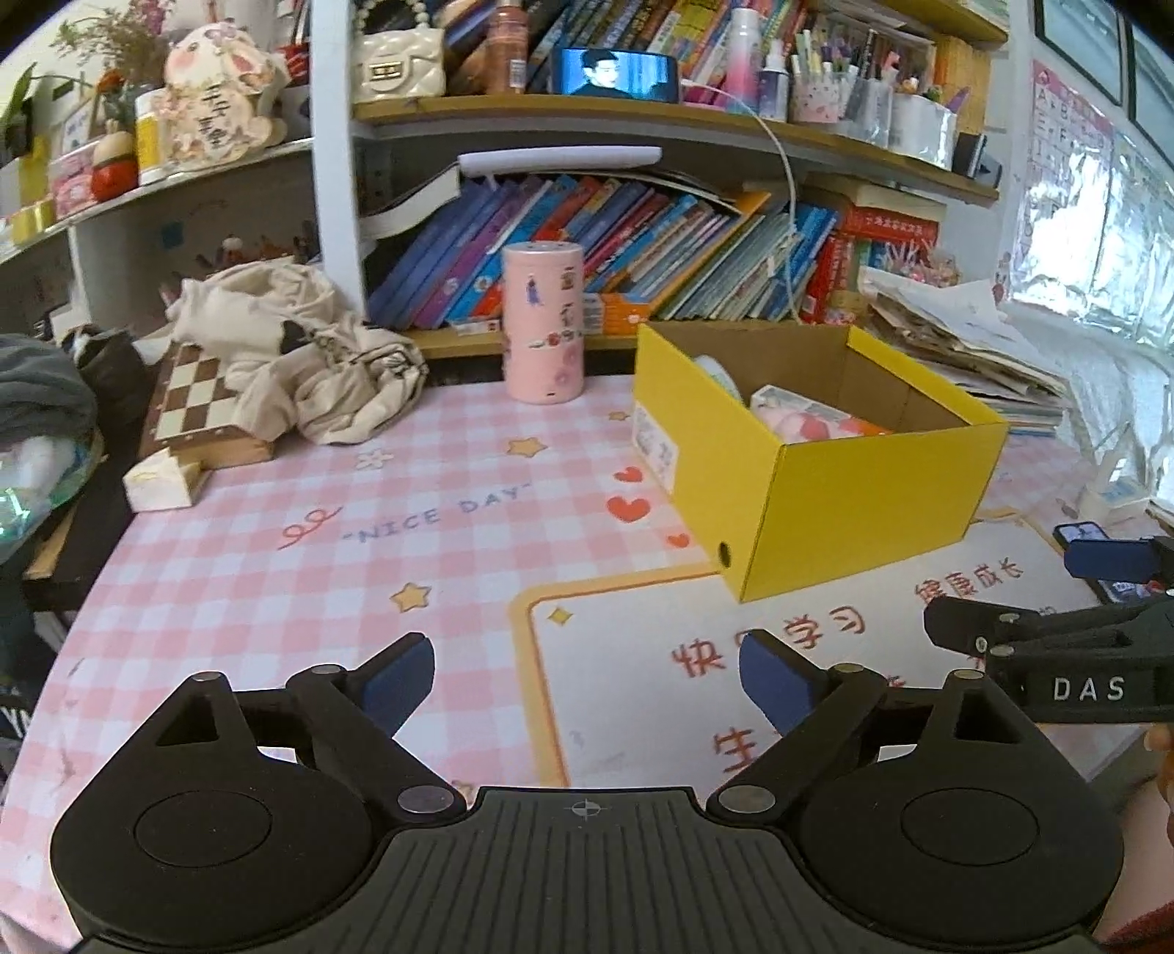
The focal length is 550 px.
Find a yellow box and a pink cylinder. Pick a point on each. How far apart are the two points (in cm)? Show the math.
Yellow box: pixel (780, 514), depth: about 30.7 cm
Pink cylinder: pixel (540, 273), depth: about 49.4 cm
Difference across the image: about 27.9 cm
Depth difference = 49.4 - 30.7 = 18.7 cm
Total distance = sqrt(difference across the image^2 + depth difference^2) = sqrt(27.9^2 + 18.7^2) = 33.6 cm
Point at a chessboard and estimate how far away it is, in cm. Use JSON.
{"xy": [189, 419], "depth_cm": 43.2}
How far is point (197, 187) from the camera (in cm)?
61.0
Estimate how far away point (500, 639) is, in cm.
31.9
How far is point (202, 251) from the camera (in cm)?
66.9
